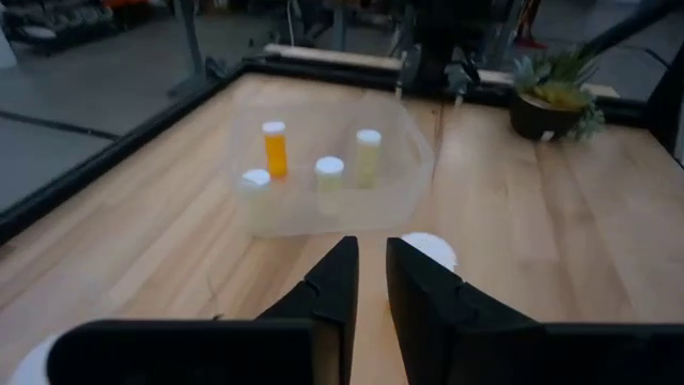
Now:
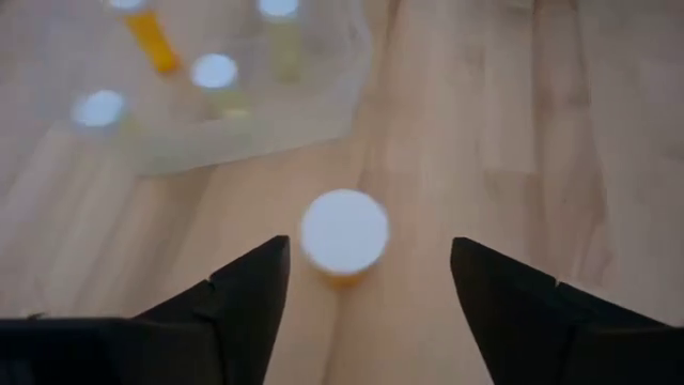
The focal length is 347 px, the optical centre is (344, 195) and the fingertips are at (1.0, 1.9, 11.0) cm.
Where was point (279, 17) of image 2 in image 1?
[369, 143]
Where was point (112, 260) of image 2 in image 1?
[229, 290]
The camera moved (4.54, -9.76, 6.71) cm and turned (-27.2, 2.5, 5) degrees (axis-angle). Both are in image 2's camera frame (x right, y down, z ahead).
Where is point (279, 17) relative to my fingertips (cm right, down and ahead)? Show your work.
Match in image 1: (369, 143)
Lens distortion: small
Without the rotation = (369, 143) rotated by (27.2, -2.5, -5) degrees = (343, -56)
Parallax in y = -56 − 17 = -73 px
Pixels from centre = -56 − 195 = -251 px
Depth = (focal length × move down − pixels from centre × move ahead) / parallax = (347 × (-9.76) − (-251) × 6.71) / (-73) = (-3386.72 − (-1684.21)) / (-73) = -1702.51 / (-73) = 23.3 cm
Right of the camera = (x − centre x) × depth / focal length = (279 − 344) × 23.3 / 347 = -4.4 cm
Down from the camera = (y − centre y) × depth / focal length = (17 − 195) × 23.3 / 347 = -12.0 cm
From the fingertips = (right, down, depth) − fingertips = (-4.4, -12.0, 23.3) − (1.0, 1.9, 11.0) = (-5.4, -13.9, 12.3) cm
If I closed now, would that point be between the fingertips? no
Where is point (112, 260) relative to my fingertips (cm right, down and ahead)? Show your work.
Match in image 1: (229, 290)
Lens distortion: small
Without the rotation = (229, 290) rotated by (27.2, -2.5, -5) degrees = (216, 133)
Parallax in y = 133 − 260 = -127 px
Pixels from centre = 133 − 195 = -62 px
Depth = (focal length × move down − pixels from centre × move ahead) / parallax = (347 × (-9.76) − (-62) × 6.71) / (-127) = (-3386.72 − (-416.02)) / (-127) = -2970.7 / (-127) = 23.4 cm
Right of the camera ≈ -15.8 cm
Down from the camera ≈ 4.4 cm
From the fingertips = (right, down, depth) − fingertips = (-15.8, 4.4, 23.4) − (1.0, 1.9, 11.0) = (-16.8, 2.5, 12.4) cm
If I closed now, would that point be between the fingertips? no
